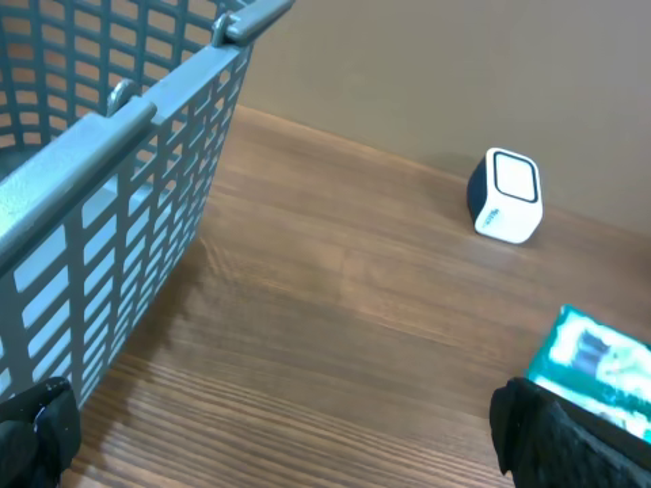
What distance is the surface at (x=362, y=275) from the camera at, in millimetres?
about 532 mm

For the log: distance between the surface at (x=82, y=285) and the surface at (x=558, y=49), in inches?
about 27.2 in

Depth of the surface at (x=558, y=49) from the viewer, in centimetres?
about 64.0 cm

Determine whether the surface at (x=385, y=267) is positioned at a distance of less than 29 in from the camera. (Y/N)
Y

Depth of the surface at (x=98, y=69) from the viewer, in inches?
about 17.3 in

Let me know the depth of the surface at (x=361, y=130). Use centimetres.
about 74.9 cm

